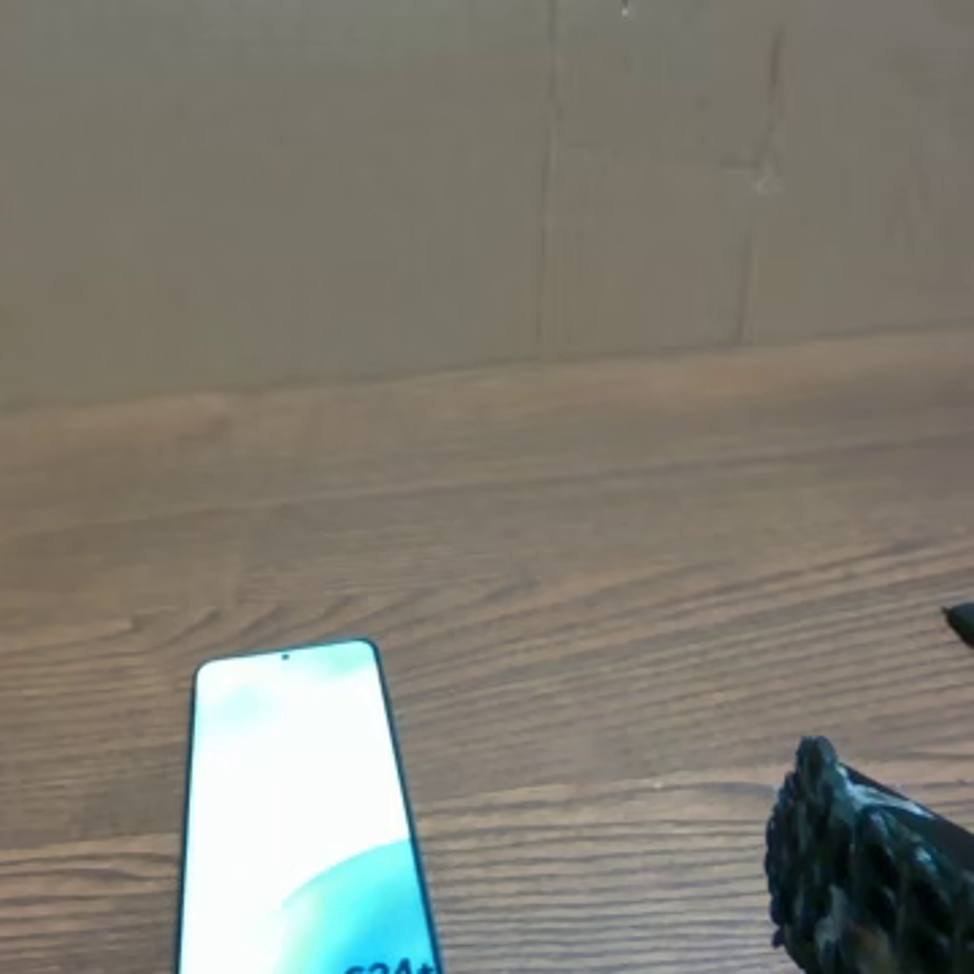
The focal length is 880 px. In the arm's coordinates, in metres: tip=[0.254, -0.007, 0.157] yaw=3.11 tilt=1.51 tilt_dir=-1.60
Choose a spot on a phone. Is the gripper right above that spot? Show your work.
Phone: at (304, 891)
Where the gripper would land: below the picture
Gap right in the picture ≈ -0.027 m
Gap up in the picture ≈ 0.105 m
Picture right, in the arm's axes = (cos(yaw), sin(yaw)) = (cos(3.11), sin(3.11)) = (-1.000, 0.032)
Picture up, in the arm's axes = (-sin(yaw), cos(yaw)) = (-0.032, -1.000)
Move = gap right × picture right + gap up × picture up = -0.027 × (-1.000, 0.032) + 0.105 × (-0.032, -1.000) = (0.024, -0.106) m
Goal = tip + move = (0.254, -0.007) + (0.024, -0.106) = (0.278, -0.113) m
Length of the move = √(0.024² + (-0.106)²) = 0.109 m
Lined up (within 0.02 m)? 0.109 ≥ 0.02, so no
